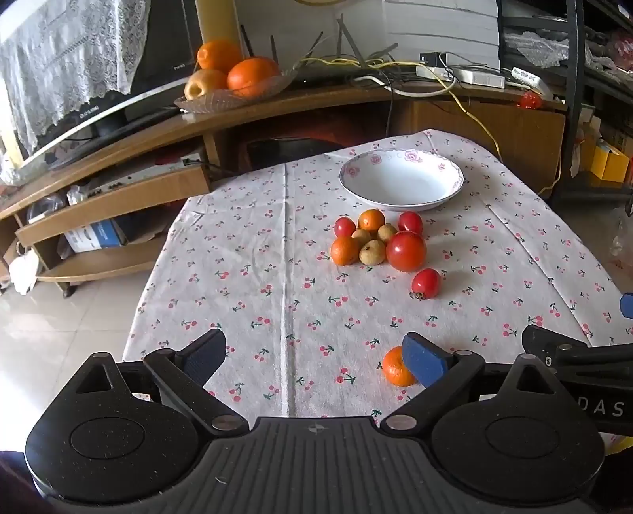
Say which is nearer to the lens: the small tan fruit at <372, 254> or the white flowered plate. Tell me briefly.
The closer one is the small tan fruit.
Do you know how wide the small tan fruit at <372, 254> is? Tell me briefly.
Best guess: 28mm.
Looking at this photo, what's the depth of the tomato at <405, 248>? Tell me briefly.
The depth is 288mm.
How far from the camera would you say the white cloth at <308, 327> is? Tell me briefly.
Close to 274mm.
